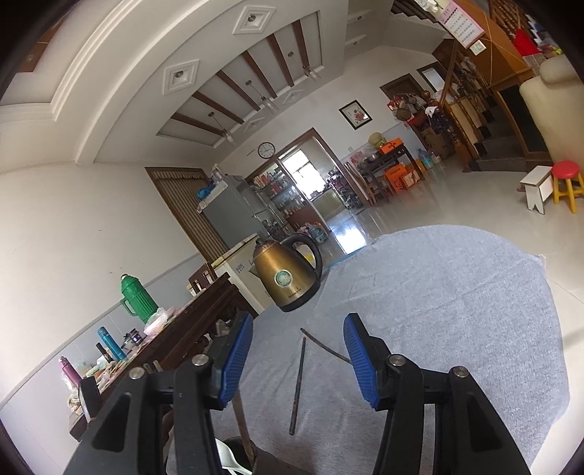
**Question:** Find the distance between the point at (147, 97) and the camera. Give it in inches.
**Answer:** 57.1

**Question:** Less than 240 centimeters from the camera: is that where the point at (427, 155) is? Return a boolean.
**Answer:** False

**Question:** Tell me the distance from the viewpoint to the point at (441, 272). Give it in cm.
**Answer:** 35.0

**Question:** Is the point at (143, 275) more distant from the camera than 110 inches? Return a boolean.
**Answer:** False

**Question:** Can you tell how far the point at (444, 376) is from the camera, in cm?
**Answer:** 6.7

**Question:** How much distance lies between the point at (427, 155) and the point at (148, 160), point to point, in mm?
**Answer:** 5032

